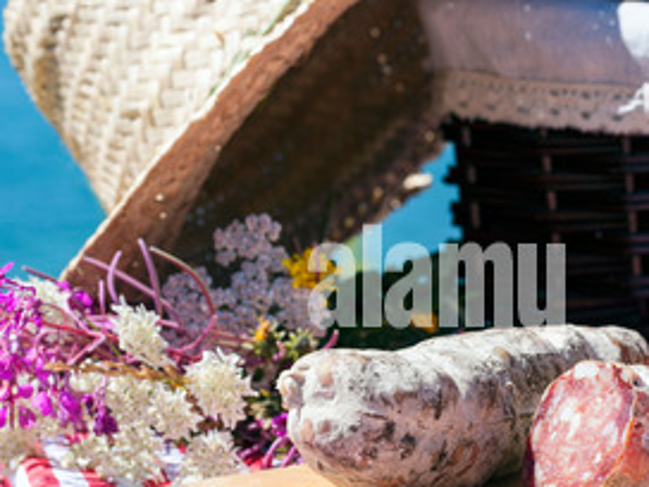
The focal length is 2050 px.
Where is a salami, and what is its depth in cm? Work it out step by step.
Position in the image: (435, 407)
Edge pixels: (292, 440), (645, 349)
Size in the image = √((645 − 292)² + (440 − 349)²) = 365 px
Actual size ≈ 15.8 cm
Depth = focal length × actual size ÷ size in the image = 2050 × 15.8 ÷ 365 = 88.7 cm
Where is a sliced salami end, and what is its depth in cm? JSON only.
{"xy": [592, 442], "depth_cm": 87.4}
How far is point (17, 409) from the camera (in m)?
1.07
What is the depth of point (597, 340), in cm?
99.5
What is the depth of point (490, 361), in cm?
92.6
